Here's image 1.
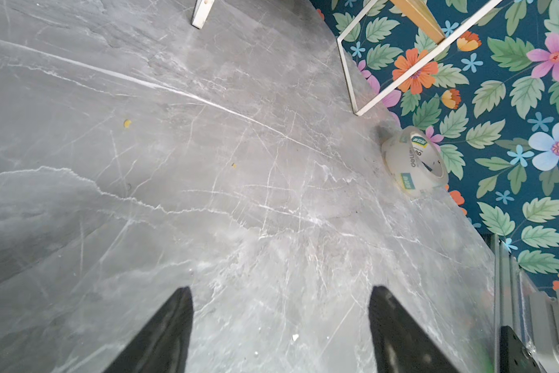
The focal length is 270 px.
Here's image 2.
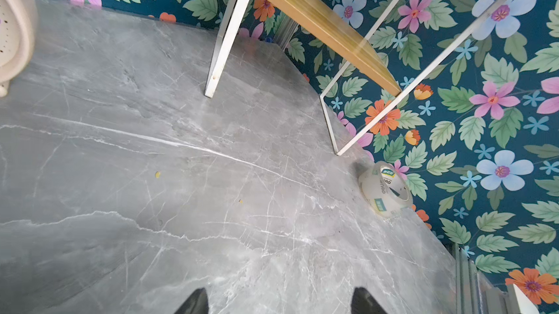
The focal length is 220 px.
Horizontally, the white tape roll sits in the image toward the right.
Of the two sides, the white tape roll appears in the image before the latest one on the right.
